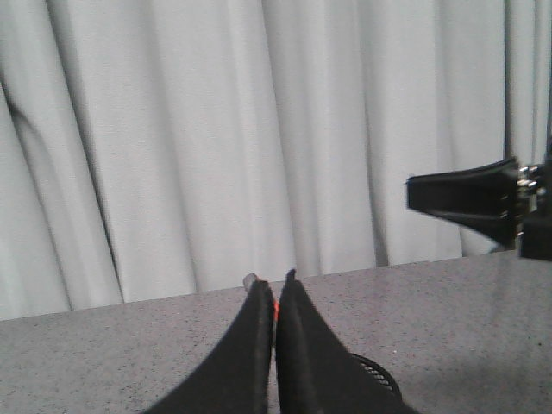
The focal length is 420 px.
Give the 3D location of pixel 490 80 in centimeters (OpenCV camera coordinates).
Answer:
(33.9, -17.3, 68.1)

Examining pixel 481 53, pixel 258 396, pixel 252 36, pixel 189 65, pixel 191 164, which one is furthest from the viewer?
pixel 481 53

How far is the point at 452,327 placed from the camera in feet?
1.75

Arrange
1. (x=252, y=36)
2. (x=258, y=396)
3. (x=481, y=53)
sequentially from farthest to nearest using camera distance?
(x=481, y=53) → (x=252, y=36) → (x=258, y=396)

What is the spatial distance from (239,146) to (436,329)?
0.35 metres

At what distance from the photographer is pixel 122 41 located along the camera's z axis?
524 mm

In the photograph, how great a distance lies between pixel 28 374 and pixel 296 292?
1.685 ft

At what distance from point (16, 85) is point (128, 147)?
146 millimetres

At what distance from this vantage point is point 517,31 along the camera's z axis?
0.66 m

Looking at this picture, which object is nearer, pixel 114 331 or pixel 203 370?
pixel 203 370

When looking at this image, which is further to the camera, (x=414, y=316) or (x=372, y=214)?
(x=372, y=214)

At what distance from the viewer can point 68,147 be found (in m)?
0.54

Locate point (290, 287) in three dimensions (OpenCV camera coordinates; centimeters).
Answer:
(0.3, 2.4, 10.6)

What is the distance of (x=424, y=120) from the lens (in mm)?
631

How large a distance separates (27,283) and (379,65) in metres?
0.58

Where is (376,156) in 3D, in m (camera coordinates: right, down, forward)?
(0.157, -0.052, 0.669)

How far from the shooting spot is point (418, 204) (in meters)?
0.29

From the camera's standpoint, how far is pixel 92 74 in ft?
1.72

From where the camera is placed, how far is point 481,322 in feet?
1.77

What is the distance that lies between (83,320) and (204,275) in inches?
7.02

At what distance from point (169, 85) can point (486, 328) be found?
1.689 ft

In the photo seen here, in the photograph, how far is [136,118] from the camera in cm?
55.2

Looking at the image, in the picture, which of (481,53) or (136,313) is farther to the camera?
(481,53)
